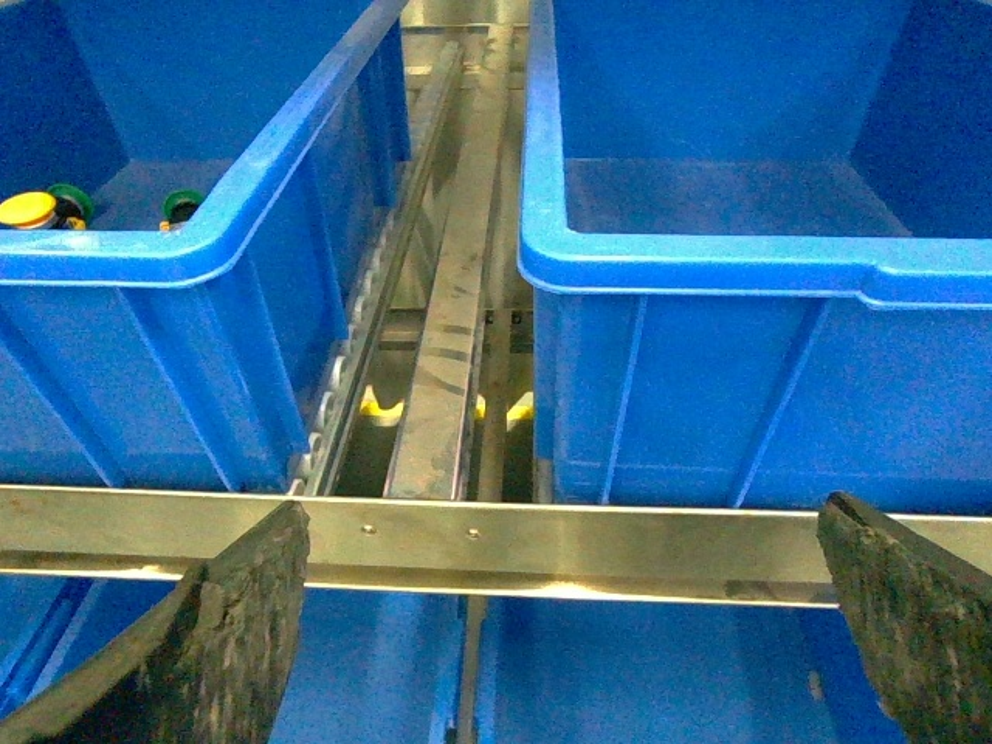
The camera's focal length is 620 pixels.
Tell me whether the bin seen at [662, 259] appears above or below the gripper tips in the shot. above
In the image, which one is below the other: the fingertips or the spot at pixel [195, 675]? the spot at pixel [195, 675]
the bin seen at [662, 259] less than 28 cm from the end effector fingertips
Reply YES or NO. YES
